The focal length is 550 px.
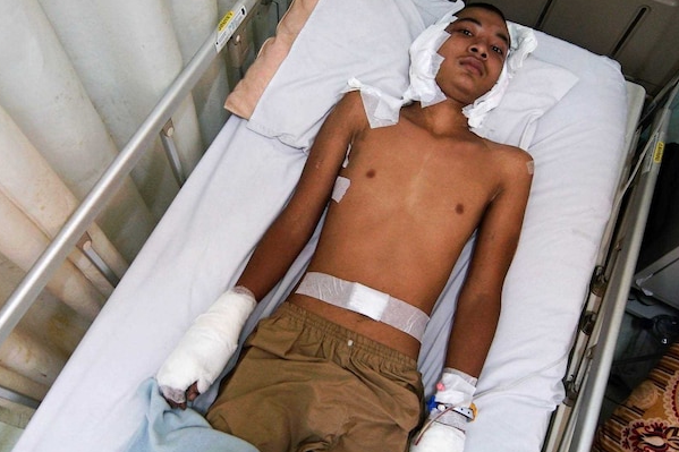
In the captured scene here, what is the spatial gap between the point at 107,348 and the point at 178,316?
0.19 m

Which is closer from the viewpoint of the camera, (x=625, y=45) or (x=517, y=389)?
(x=517, y=389)

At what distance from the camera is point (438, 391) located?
1381mm

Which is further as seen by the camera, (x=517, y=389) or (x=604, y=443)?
(x=604, y=443)

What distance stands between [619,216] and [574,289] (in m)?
0.44

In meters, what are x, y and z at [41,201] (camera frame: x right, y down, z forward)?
(-0.63, -0.05, 1.11)

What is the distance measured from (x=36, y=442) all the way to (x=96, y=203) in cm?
57

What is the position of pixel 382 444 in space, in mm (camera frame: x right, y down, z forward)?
(91, 486, 1272)

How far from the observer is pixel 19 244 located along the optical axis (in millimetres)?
1117

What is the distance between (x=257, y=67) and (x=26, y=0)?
85 centimetres

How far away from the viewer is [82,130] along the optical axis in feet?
3.94

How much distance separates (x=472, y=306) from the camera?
1510mm

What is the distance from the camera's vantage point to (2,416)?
1.65 meters

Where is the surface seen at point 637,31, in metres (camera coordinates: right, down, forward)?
(0.95, -0.63, 1.85)

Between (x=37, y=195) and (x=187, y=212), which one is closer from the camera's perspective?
(x=37, y=195)

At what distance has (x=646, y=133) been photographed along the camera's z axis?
2010 mm

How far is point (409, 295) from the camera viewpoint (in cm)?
147

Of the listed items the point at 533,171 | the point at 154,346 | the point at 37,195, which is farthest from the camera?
the point at 533,171

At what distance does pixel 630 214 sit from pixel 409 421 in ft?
2.86

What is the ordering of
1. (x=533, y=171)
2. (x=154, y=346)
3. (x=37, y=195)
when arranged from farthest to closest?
(x=533, y=171)
(x=154, y=346)
(x=37, y=195)

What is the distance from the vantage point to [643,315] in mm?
2301

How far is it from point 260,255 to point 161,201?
0.51 metres

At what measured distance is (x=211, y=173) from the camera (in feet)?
5.34
